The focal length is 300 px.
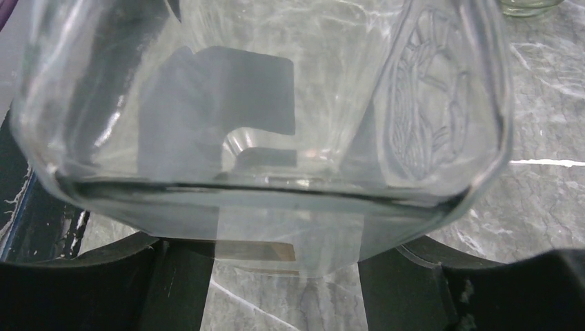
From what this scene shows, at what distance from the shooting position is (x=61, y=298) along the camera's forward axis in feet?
0.17

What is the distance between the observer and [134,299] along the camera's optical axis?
71 mm

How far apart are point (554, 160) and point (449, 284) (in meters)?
0.24

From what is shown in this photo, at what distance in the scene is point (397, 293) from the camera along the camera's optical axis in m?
0.08

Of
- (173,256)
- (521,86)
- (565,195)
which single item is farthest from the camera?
(521,86)

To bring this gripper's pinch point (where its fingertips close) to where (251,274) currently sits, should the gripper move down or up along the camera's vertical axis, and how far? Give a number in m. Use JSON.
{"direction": "down", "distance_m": 0.064}

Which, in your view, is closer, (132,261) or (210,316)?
(132,261)

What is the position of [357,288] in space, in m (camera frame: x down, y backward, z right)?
(0.089, -0.213, 0.043)

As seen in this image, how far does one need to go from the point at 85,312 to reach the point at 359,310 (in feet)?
0.62

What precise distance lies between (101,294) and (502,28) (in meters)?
0.34

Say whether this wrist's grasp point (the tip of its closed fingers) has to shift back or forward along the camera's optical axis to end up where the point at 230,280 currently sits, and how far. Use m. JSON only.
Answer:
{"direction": "forward", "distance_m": 0.077}

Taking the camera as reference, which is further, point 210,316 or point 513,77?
point 513,77

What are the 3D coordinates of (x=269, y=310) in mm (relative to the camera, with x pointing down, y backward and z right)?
(106, -216, -21)

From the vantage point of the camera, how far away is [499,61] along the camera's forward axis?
25.4 cm

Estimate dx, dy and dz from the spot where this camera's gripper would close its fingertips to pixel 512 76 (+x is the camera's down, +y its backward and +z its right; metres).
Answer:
(-0.093, -0.101, 0.187)

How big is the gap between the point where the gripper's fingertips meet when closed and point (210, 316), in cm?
13.1

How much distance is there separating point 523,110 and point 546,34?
3.16 inches

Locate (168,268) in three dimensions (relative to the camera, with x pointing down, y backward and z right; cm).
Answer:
(3.1, -8.8, -3.8)

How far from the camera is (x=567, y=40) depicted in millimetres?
255

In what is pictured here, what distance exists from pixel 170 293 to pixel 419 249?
7.4cm

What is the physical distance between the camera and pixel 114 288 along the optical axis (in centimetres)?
6.3

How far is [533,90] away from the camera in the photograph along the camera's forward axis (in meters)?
0.24

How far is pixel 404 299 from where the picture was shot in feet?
0.25

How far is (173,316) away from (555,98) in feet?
1.00

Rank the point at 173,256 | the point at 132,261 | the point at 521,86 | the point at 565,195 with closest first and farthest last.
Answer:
1. the point at 132,261
2. the point at 173,256
3. the point at 565,195
4. the point at 521,86

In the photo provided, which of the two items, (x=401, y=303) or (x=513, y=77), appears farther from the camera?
(x=513, y=77)

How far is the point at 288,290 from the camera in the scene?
8.59 inches
